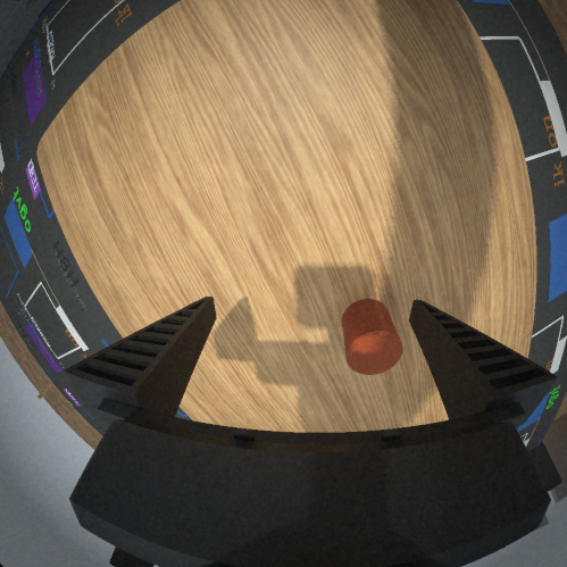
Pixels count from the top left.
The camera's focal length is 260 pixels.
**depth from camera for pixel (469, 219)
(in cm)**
14.2 cm

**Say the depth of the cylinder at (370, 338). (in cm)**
14.4 cm

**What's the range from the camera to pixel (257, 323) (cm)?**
19.8 cm

